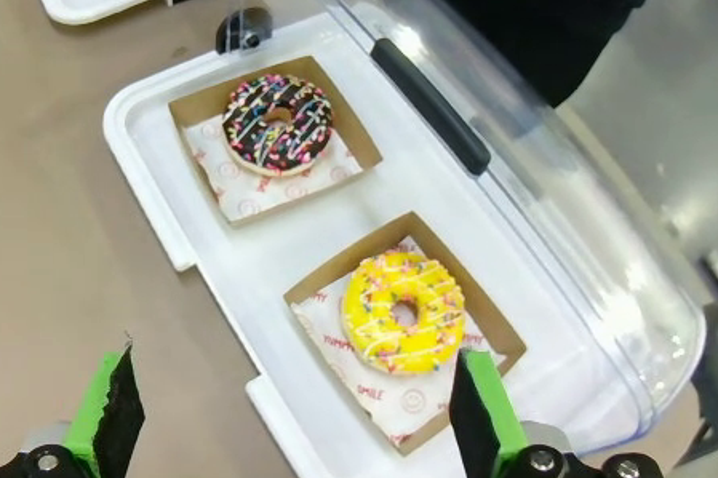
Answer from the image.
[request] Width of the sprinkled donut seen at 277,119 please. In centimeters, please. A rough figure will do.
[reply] 9cm
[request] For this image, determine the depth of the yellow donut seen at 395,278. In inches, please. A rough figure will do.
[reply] 16in
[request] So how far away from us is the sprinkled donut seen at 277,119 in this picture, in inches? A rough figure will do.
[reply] 19in
